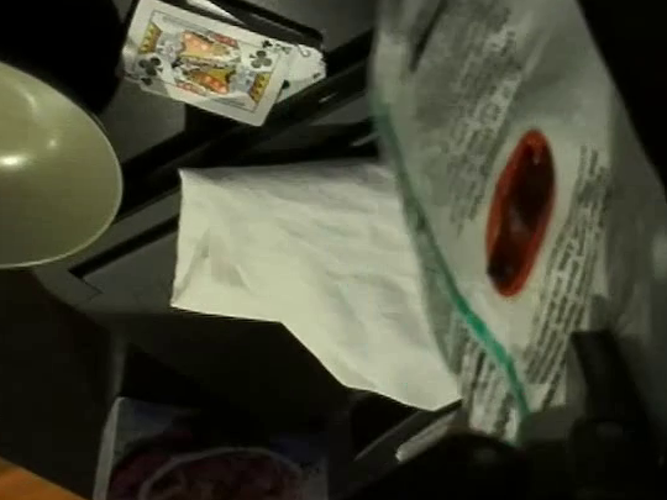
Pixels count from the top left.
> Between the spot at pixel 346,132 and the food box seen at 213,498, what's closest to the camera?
spot at pixel 346,132
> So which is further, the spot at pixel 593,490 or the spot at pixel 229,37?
spot at pixel 229,37
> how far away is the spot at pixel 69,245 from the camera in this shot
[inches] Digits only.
22.5
